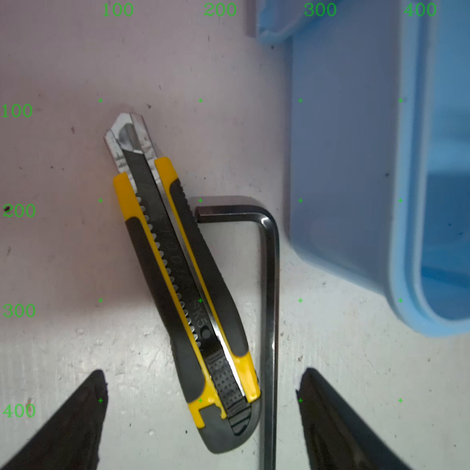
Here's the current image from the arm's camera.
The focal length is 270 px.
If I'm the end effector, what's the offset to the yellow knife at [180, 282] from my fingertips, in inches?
0 in to the left; 0 in up; 2 in forward
